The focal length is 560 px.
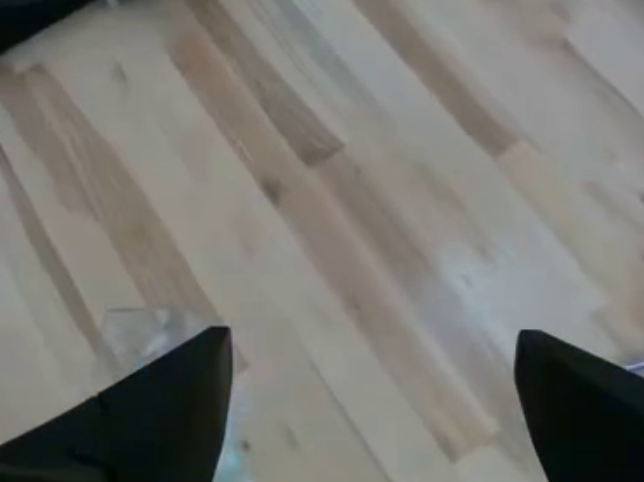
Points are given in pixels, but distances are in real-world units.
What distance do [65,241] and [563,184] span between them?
0.43 m

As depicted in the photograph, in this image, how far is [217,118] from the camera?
0.52 meters

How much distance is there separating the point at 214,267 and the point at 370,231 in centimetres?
13.4

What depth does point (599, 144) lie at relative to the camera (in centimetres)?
48.0

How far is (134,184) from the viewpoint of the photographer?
0.50m

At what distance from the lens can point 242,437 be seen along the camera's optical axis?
426mm

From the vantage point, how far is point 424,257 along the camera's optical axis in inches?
18.14

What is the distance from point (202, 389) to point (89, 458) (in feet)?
0.09

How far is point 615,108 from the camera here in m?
0.49

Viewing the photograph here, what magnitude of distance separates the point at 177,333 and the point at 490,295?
253 millimetres

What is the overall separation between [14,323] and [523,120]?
46.8 cm

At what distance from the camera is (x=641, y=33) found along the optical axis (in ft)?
1.68

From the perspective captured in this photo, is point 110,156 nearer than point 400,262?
No

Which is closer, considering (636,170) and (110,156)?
(636,170)

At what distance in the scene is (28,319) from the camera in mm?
472

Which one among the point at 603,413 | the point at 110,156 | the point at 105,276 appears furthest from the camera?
the point at 110,156

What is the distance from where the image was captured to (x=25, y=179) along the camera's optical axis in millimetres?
516

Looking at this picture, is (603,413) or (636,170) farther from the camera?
(636,170)

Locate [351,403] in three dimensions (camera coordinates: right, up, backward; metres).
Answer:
(0.022, -0.124, -0.428)

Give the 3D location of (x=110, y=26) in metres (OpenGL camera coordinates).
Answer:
(-0.210, 0.213, -0.564)

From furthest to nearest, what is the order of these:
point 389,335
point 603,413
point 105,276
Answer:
point 105,276 > point 389,335 > point 603,413

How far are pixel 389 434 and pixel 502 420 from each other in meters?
0.08

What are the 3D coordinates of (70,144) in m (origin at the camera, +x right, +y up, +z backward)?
(-0.233, 0.089, -0.524)
